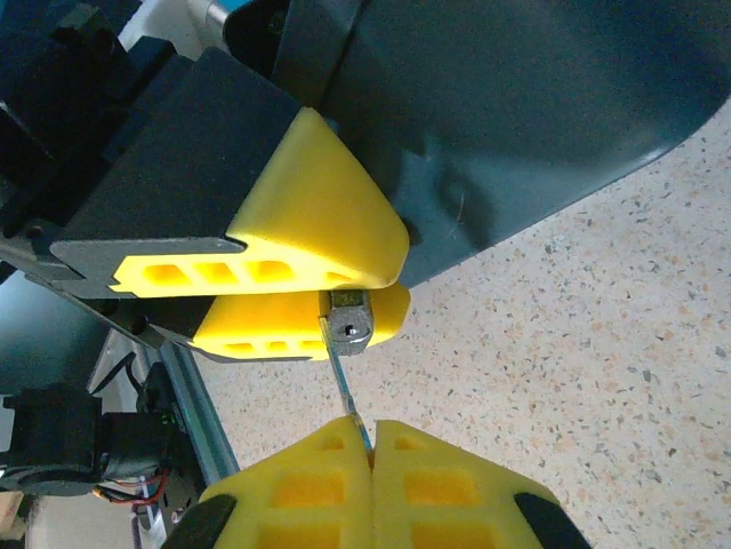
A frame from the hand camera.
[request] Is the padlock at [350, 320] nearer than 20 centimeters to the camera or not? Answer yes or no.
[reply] Yes.
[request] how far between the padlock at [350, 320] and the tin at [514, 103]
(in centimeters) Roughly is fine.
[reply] 6 centimeters or so.
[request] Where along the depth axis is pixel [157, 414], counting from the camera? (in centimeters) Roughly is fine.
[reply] 47 centimeters, roughly.
